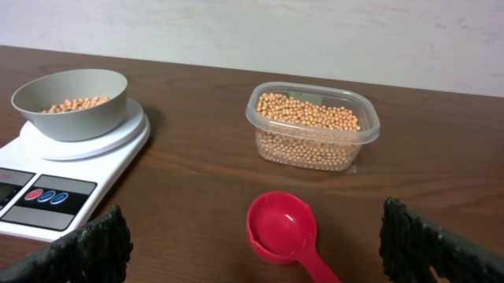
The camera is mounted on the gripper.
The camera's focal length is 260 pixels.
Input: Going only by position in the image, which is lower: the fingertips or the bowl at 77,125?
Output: The fingertips
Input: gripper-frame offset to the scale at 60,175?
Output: 20.7 centimeters left, 7.8 centimeters down, 16.1 centimeters forward
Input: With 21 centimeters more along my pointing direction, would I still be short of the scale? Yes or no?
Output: No
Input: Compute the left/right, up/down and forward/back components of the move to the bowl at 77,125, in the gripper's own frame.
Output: 19.0 centimeters left, 2.9 centimeters down, 18.6 centimeters forward
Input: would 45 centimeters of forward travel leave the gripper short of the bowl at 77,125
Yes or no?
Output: No
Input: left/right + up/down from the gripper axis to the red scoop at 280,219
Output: 3.1 centimeters right, 11.1 centimeters down
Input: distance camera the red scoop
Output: 26.1 centimeters
